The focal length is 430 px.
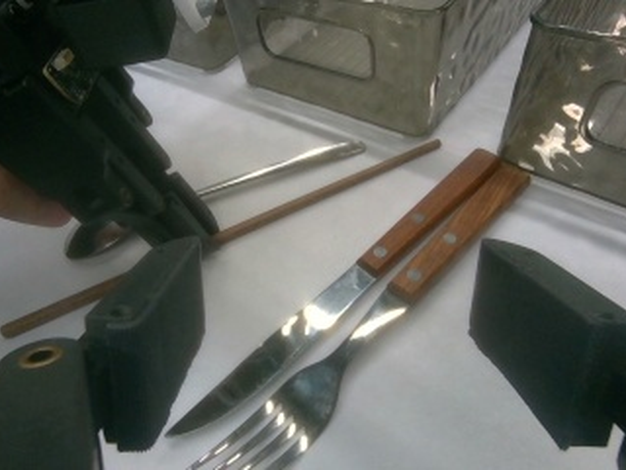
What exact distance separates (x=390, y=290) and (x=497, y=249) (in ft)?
0.320

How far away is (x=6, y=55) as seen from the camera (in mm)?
121

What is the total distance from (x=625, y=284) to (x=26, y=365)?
21.3 centimetres

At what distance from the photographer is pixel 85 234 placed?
23.9cm

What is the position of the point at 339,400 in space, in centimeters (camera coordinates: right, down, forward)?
(1.0, 6.5, 16.8)

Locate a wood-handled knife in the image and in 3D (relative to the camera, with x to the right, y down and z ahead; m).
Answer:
(325,302), at (0.006, 0.031, 0.194)

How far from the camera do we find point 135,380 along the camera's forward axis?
66mm

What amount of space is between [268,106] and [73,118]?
0.175 meters

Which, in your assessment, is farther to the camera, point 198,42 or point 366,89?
point 198,42

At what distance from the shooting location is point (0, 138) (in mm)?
130

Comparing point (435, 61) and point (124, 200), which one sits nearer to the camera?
point (124, 200)

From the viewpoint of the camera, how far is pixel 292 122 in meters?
0.283

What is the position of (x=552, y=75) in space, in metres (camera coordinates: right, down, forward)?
(0.101, -0.067, 0.182)

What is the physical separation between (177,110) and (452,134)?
0.636 ft

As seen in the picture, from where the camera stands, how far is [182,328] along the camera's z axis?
84 mm

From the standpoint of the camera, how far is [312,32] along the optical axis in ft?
0.805

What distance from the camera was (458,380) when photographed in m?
0.167

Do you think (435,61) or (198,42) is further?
(198,42)
